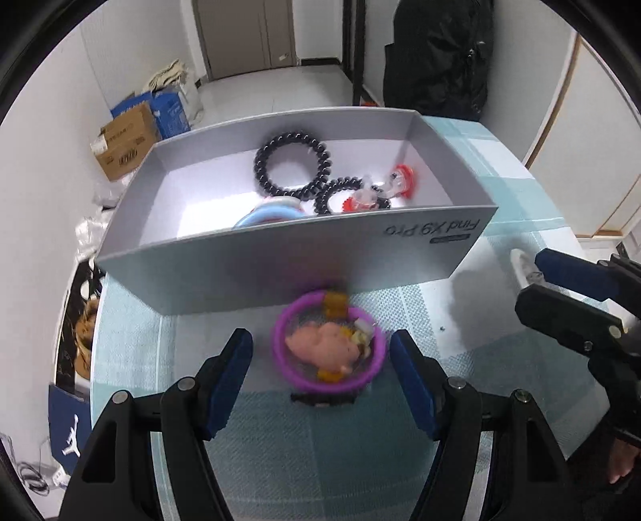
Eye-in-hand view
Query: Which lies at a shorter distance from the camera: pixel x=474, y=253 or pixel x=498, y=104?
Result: Pixel x=474, y=253
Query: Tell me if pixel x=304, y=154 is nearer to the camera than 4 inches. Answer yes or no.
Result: No
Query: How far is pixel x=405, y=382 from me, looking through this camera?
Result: Roughly 3.5 inches
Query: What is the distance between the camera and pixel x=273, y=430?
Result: Roughly 3.9 inches
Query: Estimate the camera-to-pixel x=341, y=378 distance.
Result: Roughly 4.0 inches
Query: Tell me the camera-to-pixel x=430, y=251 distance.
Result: Roughly 4.2 inches
